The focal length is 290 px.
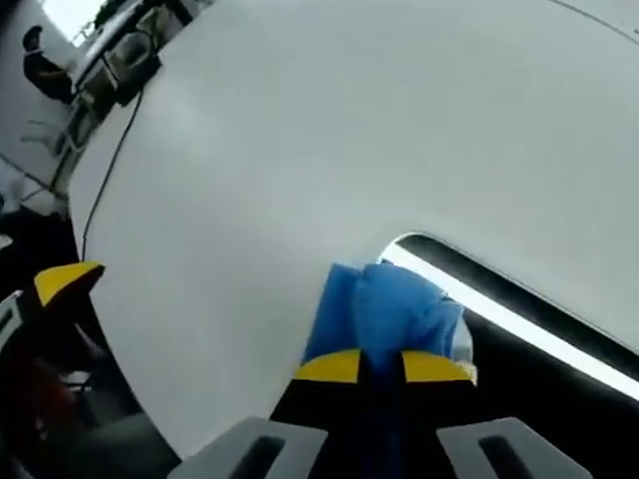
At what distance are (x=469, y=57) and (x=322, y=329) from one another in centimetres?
22.2

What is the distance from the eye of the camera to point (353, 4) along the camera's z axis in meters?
0.243

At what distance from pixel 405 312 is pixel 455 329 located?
0.027 m

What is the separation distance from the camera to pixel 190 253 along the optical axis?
20.2 centimetres

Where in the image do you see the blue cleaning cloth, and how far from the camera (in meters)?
(384, 305), 0.108 meters

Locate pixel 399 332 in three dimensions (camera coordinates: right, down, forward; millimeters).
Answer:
(30, 36, 104)

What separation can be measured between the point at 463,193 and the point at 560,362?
10.9 cm

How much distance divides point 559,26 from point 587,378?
31.6cm

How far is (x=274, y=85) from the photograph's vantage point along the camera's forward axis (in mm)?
229

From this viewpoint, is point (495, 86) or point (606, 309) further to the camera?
point (495, 86)

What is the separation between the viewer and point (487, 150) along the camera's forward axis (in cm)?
14.6

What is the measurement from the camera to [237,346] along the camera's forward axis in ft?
0.546

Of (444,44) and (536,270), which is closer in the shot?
(536,270)

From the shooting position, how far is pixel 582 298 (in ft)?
0.335

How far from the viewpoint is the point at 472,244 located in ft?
0.443

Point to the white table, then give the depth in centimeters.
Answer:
(364, 80), 19.4 centimeters

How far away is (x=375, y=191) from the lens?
0.164 m

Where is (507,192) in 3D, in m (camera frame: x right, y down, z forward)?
(0.105, -0.026, 0.135)

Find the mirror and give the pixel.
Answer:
[555, 387]

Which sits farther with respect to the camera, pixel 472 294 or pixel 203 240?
pixel 203 240
